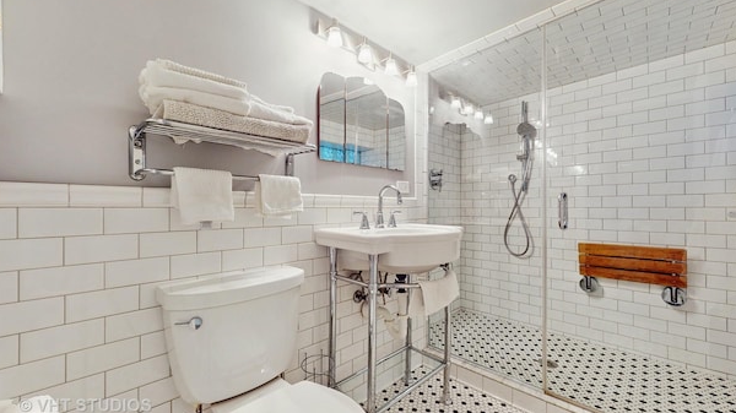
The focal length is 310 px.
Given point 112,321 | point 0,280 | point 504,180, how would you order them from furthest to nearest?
point 504,180, point 112,321, point 0,280

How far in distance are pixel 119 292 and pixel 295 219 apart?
26.0 inches

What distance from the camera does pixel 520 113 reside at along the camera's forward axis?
220 centimetres

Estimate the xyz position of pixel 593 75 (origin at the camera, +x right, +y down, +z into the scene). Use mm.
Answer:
(1553, -905, 2138)

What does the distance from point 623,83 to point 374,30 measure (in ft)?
5.63

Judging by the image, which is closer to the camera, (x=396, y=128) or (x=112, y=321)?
(x=112, y=321)

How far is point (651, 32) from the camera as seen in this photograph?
1.76 m

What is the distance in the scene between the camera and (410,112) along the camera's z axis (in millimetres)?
2100

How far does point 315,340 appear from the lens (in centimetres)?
149

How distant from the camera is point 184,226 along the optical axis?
3.59 ft

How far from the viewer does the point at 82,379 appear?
908mm

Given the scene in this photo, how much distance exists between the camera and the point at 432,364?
207 centimetres

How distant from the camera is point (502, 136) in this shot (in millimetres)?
2284

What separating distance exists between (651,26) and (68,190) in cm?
274

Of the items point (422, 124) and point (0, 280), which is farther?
point (422, 124)

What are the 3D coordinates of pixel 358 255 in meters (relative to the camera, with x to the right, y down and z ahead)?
(-0.04, 0.22, 1.38)

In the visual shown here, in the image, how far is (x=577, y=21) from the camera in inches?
66.0

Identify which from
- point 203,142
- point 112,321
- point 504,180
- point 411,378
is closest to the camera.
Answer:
point 112,321

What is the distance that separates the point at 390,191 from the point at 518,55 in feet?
3.85

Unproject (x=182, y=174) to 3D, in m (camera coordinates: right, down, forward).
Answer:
(-0.59, -0.10, 0.99)

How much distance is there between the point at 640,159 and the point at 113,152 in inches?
110

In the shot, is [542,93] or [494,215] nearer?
[542,93]

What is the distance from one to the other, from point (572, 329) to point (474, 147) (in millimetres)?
1502
